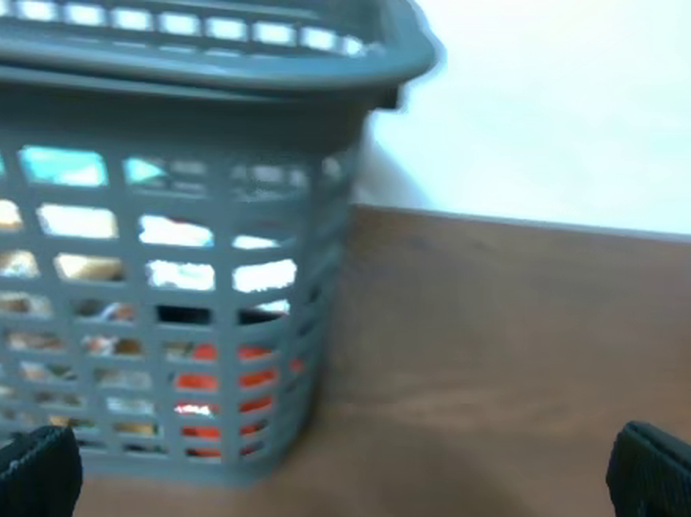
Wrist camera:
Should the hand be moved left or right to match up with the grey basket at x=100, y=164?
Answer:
left
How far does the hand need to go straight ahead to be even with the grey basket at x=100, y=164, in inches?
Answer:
4.1
